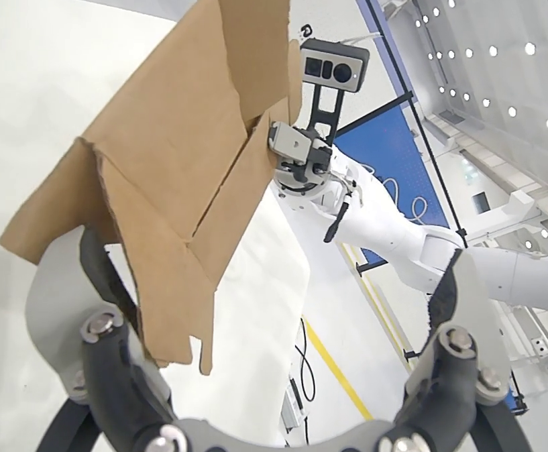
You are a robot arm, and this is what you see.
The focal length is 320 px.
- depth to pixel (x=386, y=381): 2837 millimetres
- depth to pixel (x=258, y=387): 435 millimetres
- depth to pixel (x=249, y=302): 493 millimetres
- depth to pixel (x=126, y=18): 473 millimetres
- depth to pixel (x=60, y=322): 80 millimetres
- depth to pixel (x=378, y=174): 3065 millimetres
